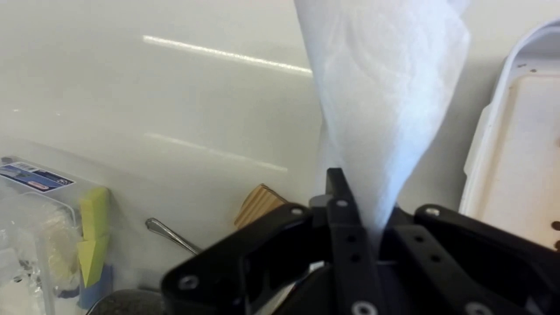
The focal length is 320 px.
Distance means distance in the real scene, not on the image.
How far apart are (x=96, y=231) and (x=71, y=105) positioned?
0.507 feet

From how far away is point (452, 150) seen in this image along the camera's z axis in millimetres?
288

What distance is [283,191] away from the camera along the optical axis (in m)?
0.345

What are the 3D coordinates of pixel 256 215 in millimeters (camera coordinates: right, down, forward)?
(-28, 63, 357)

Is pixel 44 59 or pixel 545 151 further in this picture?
pixel 44 59

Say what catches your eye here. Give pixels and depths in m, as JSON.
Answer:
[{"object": "white sheet", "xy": [385, 88], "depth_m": 0.149}]

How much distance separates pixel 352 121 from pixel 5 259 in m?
0.541

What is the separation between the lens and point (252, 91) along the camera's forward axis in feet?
1.033

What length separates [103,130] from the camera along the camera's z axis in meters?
0.378

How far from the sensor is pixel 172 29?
312 millimetres

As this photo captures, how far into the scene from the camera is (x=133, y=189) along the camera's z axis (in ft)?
1.306

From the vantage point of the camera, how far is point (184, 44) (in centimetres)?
31.4

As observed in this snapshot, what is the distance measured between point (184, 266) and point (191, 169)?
0.935 feet

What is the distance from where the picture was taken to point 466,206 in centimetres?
27.9

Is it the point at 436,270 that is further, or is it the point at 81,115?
the point at 81,115

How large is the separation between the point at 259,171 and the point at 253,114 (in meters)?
0.062

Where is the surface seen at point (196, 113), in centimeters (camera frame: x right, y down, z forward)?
(-9.0, -4.8, 33.9)
